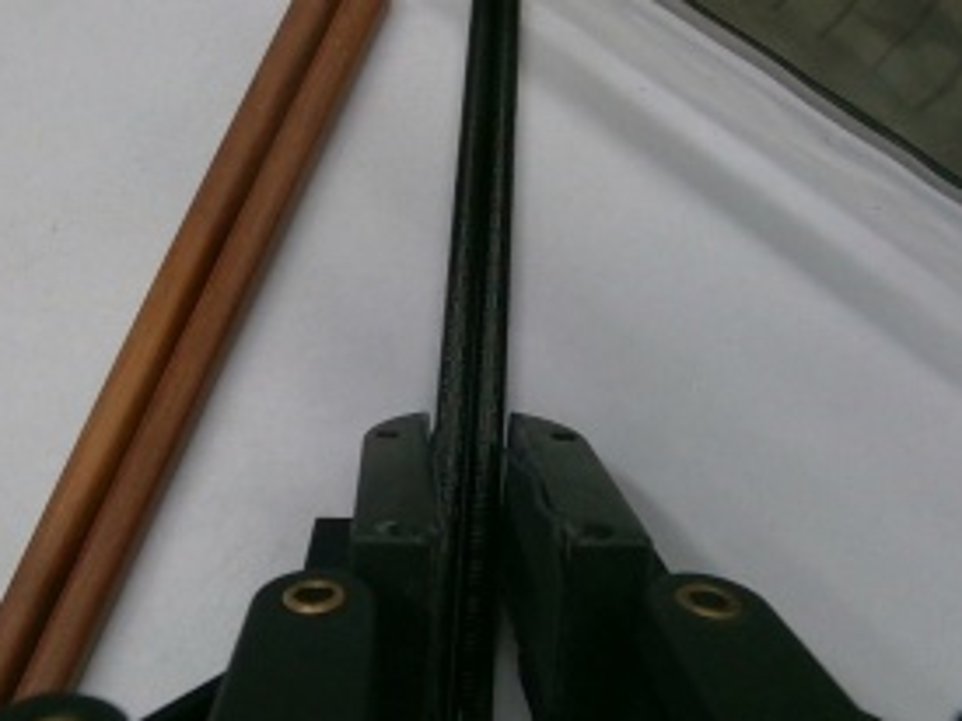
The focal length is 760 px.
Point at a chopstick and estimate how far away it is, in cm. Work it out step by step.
Pixel: (110, 484)
Endpoints: (106, 387), (188, 426)
Apparent size = sqrt((188 - 106)**2 + (426 - 387)**2) = 91 px
True size ~ 1.4 cm
Depth = focal length * true size / apparent size = 760 * 1.4 / 91 = 11.7 cm
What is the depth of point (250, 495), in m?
0.113
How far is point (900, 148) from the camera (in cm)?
12.9
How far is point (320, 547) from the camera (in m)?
0.084
